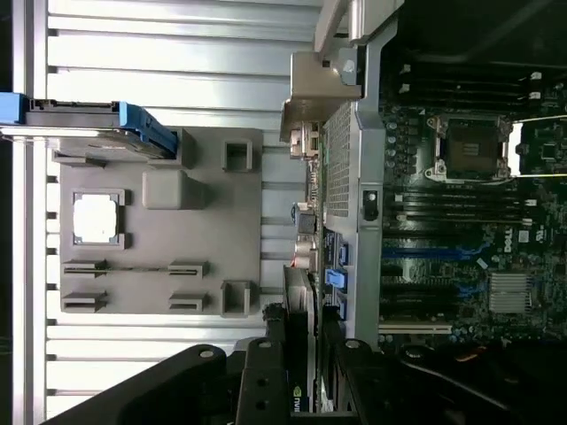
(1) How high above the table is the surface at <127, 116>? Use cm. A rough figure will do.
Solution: It's 16 cm up.
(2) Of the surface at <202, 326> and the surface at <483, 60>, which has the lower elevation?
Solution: It's the surface at <202, 326>.
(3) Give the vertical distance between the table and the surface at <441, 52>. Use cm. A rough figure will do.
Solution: It's 3 cm up.
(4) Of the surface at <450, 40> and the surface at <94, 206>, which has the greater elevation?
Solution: The surface at <450, 40> is higher.
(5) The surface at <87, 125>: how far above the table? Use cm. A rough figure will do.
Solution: It's 15 cm up.
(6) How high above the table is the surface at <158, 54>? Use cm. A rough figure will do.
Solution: Its height is 0 cm.
